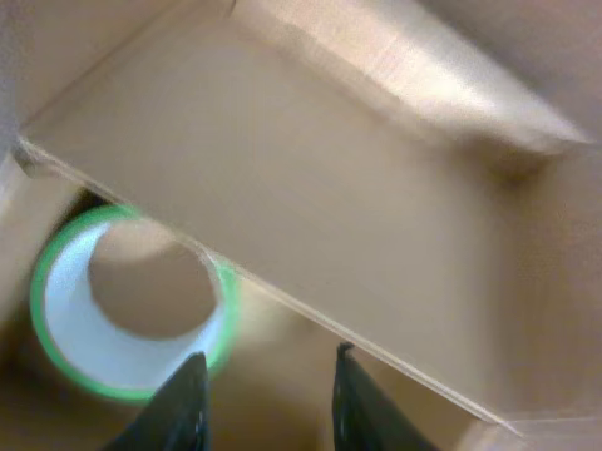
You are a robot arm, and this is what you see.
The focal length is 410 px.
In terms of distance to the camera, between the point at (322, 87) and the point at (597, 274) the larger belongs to the point at (597, 274).
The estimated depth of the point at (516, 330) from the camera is 17.6 cm.
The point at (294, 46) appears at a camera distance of 20.6 cm.
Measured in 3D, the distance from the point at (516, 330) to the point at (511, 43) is 15.5 cm.
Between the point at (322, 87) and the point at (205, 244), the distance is 11.4 cm.
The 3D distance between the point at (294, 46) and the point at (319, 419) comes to 21.3 cm.
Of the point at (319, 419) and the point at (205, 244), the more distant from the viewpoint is the point at (319, 419).
